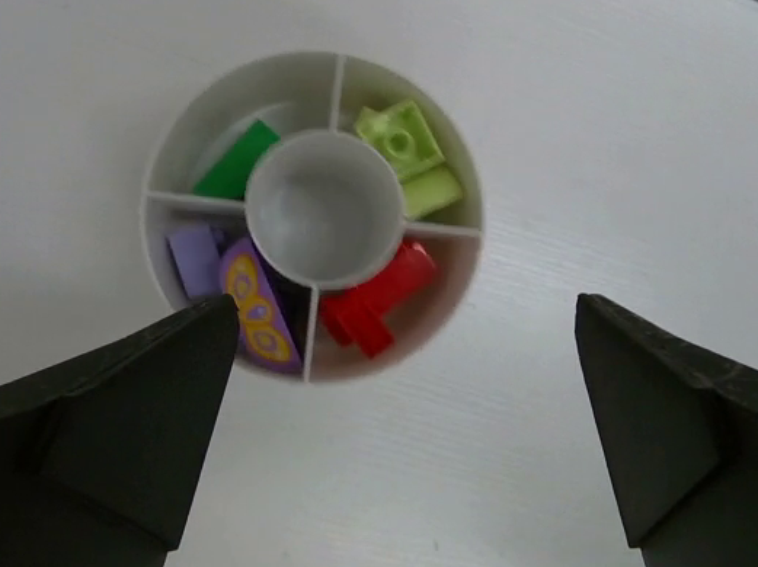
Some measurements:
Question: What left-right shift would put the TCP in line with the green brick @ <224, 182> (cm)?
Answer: 8.4 cm left.

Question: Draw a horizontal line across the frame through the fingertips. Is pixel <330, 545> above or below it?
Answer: Below.

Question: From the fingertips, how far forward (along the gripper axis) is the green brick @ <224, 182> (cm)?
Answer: Roughly 10.2 cm.

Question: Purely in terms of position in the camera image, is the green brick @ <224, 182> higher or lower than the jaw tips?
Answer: Higher.

